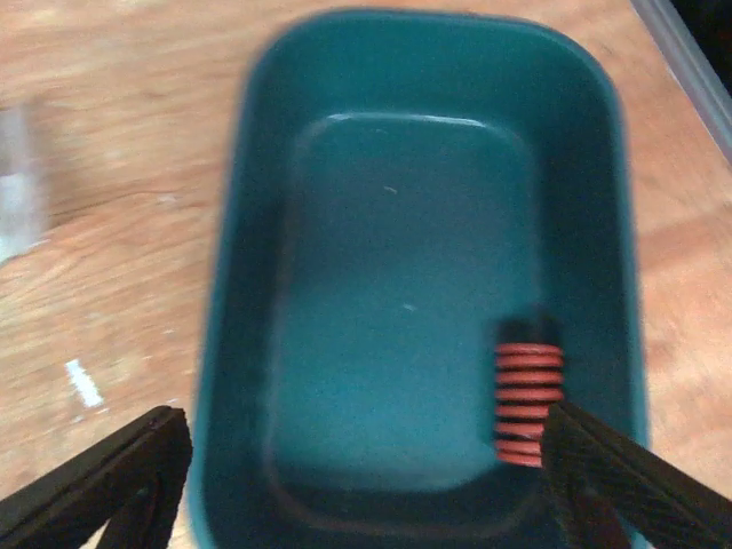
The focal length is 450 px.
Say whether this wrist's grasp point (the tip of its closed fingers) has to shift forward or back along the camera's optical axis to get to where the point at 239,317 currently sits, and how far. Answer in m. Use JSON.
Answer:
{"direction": "forward", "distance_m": 0.092}

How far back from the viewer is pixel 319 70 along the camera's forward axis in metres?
0.217

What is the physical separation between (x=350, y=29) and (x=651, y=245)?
196mm

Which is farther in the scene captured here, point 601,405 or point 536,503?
point 536,503

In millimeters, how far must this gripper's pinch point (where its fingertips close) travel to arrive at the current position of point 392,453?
133

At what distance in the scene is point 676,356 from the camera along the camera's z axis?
9.09 inches

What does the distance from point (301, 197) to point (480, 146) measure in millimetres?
105

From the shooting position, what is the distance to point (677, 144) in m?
0.258

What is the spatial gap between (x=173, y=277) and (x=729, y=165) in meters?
0.323

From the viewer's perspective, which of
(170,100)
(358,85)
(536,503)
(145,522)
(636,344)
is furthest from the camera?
(170,100)

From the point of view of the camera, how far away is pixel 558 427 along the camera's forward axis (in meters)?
0.079

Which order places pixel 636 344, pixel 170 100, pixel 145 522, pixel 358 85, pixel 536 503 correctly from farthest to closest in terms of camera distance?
pixel 170 100 > pixel 358 85 > pixel 536 503 > pixel 636 344 > pixel 145 522

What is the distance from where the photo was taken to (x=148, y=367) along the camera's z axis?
22.5 centimetres

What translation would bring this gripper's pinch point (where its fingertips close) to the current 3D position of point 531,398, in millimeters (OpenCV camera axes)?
(75, 24, 103)

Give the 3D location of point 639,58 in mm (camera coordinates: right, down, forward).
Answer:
(171, -131, 271)

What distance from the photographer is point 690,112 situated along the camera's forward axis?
0.862 ft

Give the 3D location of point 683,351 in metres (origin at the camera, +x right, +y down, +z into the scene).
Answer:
(0.169, 0.042, 0.231)

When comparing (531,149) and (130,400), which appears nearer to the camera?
(130,400)

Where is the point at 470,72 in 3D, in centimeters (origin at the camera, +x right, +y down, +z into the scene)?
(5.4, -10.0, 22.1)

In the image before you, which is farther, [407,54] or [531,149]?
[531,149]

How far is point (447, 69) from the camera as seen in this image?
0.222m

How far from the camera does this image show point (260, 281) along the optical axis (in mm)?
212

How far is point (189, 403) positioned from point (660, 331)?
248 mm

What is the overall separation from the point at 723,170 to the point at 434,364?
205mm

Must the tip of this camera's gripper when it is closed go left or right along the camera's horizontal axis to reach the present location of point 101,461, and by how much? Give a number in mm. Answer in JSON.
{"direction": "left", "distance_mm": 41}

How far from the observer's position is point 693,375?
229 mm

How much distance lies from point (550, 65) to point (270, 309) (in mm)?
177
